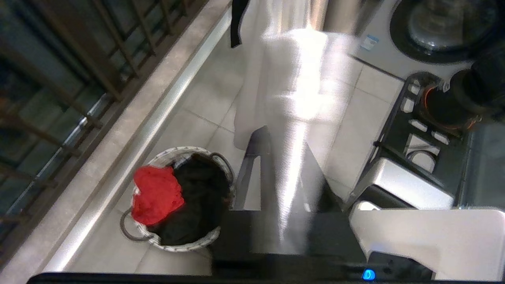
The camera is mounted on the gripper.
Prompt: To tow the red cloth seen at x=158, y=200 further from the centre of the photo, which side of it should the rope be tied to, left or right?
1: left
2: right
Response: 1

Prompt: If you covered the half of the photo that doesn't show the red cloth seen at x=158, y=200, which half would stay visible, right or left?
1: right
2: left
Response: 2

